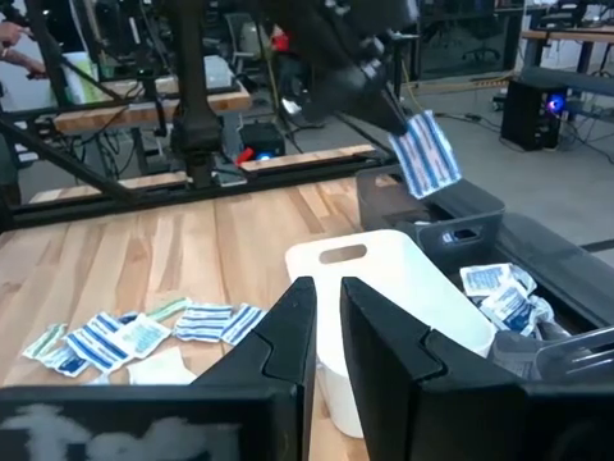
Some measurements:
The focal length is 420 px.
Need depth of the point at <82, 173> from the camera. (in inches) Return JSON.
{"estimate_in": 28.9}
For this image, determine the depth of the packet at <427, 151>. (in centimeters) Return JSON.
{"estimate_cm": 41.3}
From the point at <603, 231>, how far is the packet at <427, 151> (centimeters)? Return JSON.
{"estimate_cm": 217.7}
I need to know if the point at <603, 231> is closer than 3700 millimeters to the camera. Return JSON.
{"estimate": true}
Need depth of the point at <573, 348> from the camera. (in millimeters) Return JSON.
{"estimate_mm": 306}
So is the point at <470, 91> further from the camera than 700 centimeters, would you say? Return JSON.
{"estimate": false}
